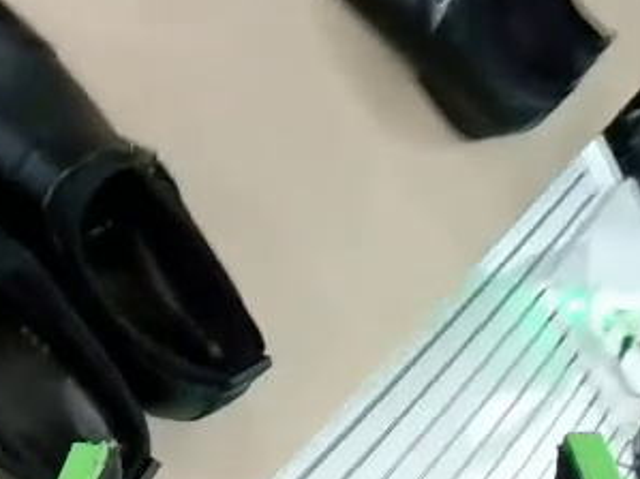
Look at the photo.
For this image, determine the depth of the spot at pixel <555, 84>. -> 52.6 cm
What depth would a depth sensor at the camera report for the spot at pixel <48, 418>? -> 30.0 cm
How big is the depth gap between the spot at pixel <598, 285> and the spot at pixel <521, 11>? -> 30.1 cm
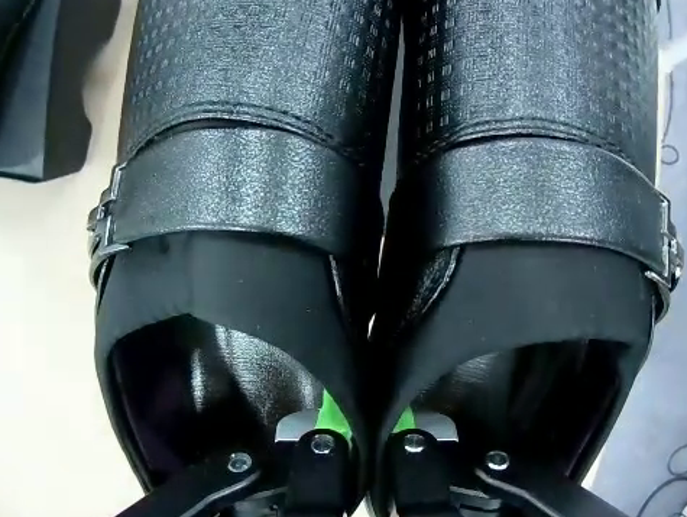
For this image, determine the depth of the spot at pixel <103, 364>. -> 11.4 cm
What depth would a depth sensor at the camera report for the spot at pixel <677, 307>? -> 122.7 cm
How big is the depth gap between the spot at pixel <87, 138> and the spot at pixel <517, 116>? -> 30.0 cm
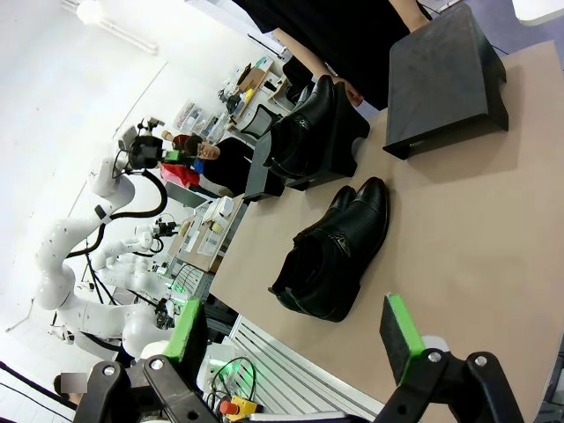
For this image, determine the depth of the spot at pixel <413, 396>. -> 8.4 cm
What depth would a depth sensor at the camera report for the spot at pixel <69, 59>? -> 389.4 cm
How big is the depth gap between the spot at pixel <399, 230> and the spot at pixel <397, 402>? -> 40.9 cm
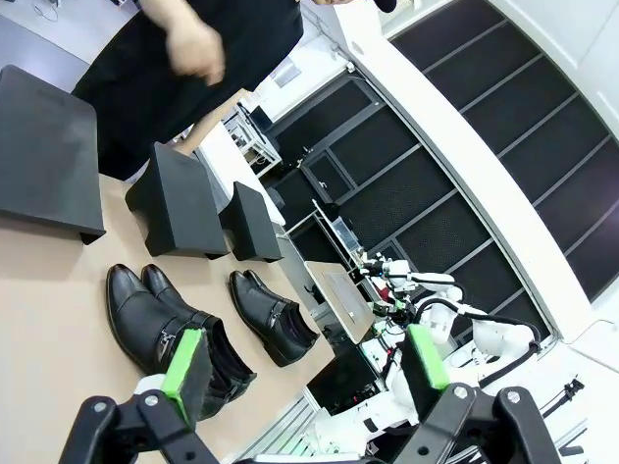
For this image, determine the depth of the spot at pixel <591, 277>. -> 348.6 cm
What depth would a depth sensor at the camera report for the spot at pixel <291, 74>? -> 561.2 cm
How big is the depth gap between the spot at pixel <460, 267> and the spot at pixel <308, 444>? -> 339.2 cm
